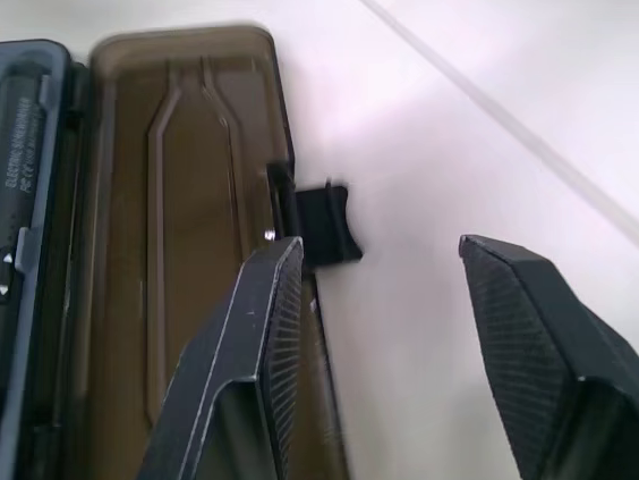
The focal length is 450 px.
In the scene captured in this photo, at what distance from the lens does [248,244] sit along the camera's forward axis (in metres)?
0.152

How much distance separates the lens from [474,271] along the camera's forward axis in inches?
3.74

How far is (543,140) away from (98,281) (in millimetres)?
177

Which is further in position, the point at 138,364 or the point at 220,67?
the point at 220,67

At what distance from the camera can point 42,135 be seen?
152 mm

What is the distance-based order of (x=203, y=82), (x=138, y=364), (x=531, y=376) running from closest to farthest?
(x=531, y=376)
(x=138, y=364)
(x=203, y=82)

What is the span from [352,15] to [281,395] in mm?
196

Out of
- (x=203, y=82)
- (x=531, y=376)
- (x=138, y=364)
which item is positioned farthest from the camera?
(x=203, y=82)

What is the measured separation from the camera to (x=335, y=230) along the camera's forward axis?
155mm

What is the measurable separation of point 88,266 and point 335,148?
99 mm

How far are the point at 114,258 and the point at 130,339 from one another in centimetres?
2.9

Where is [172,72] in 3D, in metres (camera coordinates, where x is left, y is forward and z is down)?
(0.064, 0.191, -0.073)

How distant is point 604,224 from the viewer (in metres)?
0.164

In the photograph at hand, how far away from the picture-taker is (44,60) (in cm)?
16.5

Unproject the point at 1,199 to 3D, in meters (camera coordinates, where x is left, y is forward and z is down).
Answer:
(0.098, 0.137, -0.013)

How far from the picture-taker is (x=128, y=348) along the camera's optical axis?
14.0 cm

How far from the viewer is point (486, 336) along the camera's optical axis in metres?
0.087

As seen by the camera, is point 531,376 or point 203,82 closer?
point 531,376

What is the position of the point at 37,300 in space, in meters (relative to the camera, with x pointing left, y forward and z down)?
(0.082, 0.129, 0.017)

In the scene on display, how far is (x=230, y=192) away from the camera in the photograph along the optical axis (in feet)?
0.536

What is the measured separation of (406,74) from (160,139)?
0.359 ft

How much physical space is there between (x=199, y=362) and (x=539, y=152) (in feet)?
0.542

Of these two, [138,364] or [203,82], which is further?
[203,82]
